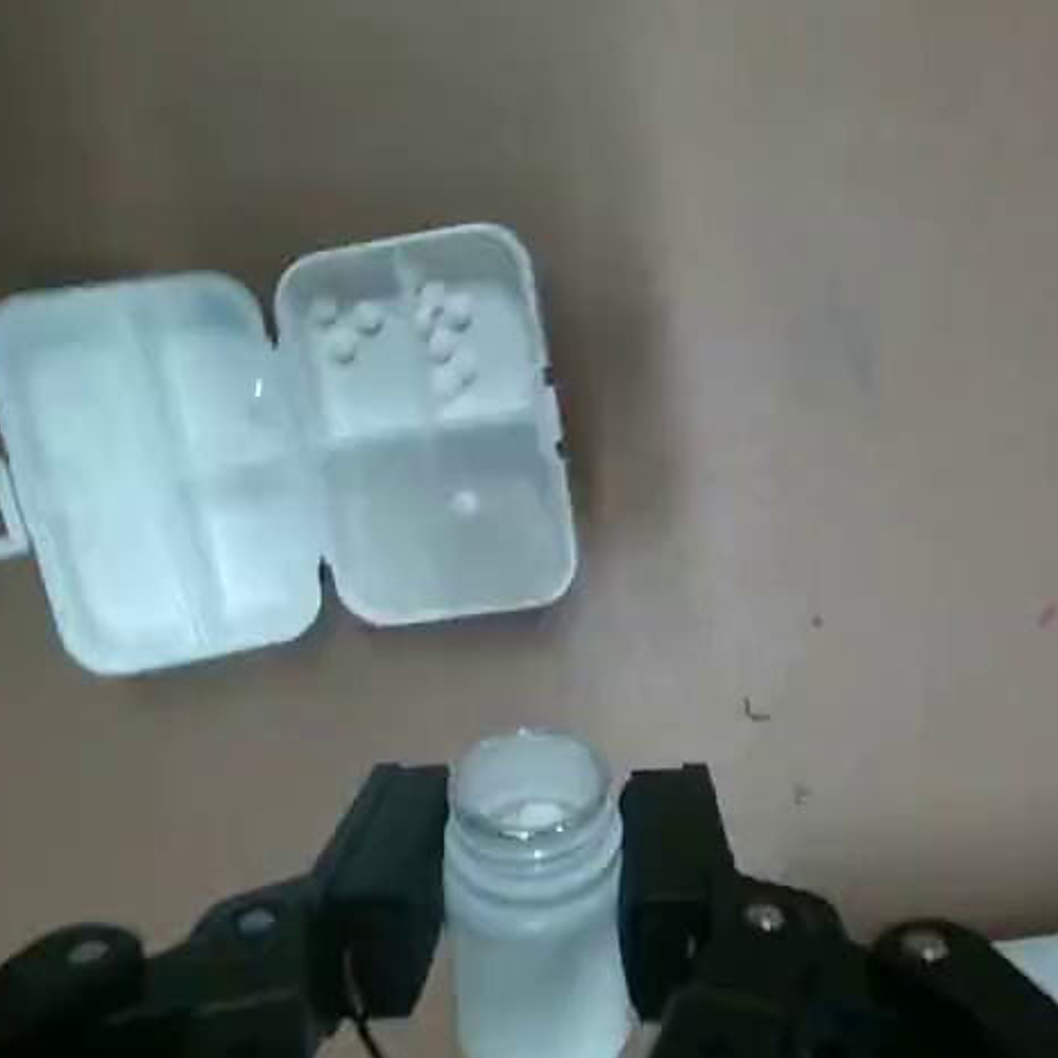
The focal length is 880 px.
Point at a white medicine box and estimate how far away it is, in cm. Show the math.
Position in the image: (198, 461)
Edge pixels: (226, 276), (281, 639)
Apparent size = sqrt((281 - 226)^2 + (639 - 276)^2) = 367 px
Physical size ≈ 10.7 cm
Depth = focal length * physical size / apparent size = 880 * 10.7 / 367 = 25.7 cm
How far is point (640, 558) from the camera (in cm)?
28.3
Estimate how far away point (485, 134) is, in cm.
25.5
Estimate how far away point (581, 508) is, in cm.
27.9
